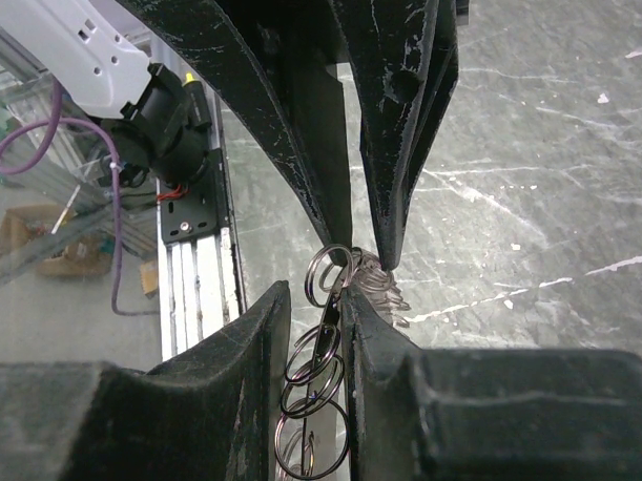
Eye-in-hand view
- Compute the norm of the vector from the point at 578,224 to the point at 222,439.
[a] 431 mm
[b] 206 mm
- a
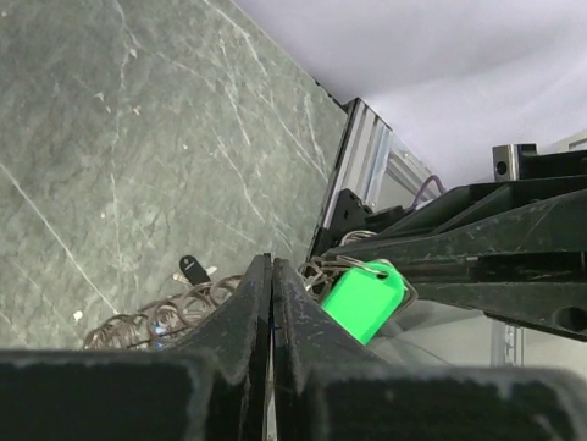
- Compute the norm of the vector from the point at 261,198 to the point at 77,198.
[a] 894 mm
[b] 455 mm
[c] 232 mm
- c
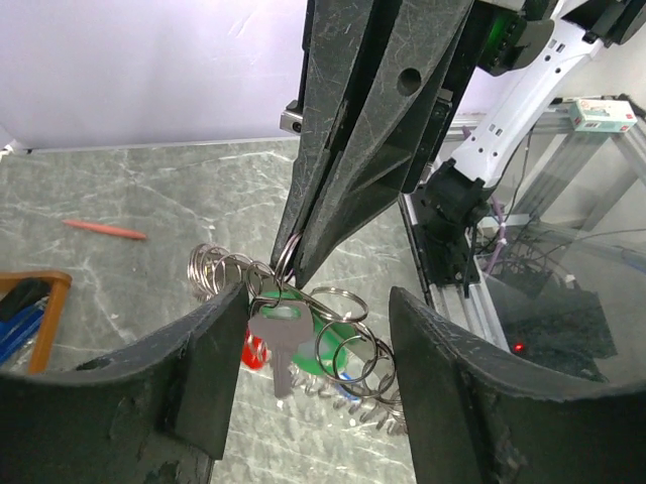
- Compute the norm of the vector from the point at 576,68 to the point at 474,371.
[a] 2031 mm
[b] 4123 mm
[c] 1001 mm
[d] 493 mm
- d
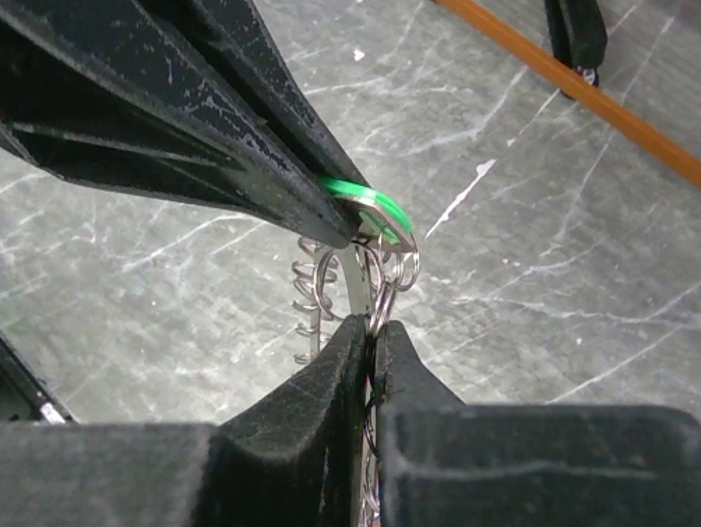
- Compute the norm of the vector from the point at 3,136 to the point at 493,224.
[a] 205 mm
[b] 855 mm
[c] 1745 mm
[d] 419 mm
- d
